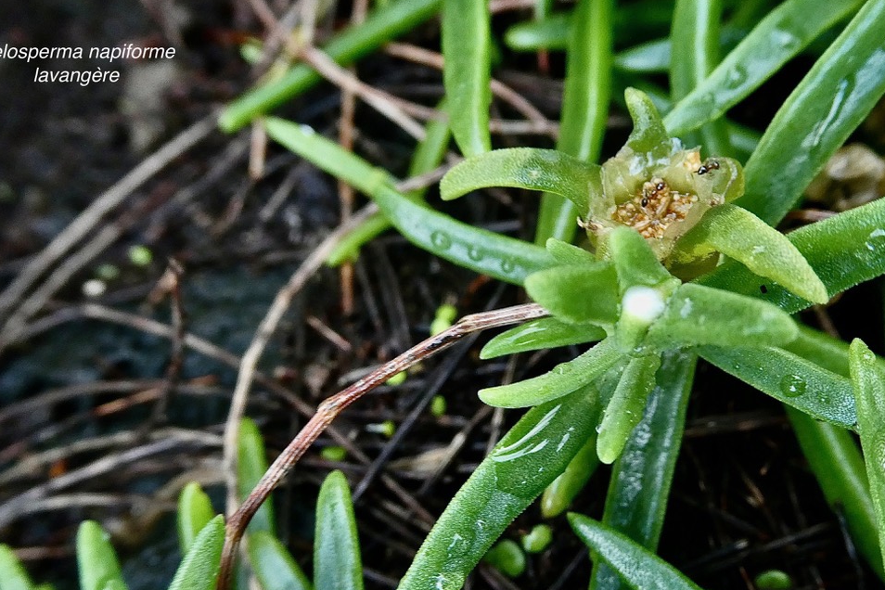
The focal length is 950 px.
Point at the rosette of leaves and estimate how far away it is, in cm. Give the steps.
Pixel: (630, 328)
Opposite edges: (480, 393), (814, 276)
Span in pixels = sqrt((814 - 480)^2 + (393 - 276)^2) = 354 px
Real span ≈ 2.9 cm
Depth = focal length * real span / span in pixels = 950 * 2.9 / 354 = 7.8 cm
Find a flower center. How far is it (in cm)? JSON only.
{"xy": [654, 209], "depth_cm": 8.5}
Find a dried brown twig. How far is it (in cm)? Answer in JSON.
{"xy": [284, 471], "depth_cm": 9.1}
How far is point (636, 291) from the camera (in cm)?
7.6
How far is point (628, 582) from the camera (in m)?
0.09
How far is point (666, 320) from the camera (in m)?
0.07
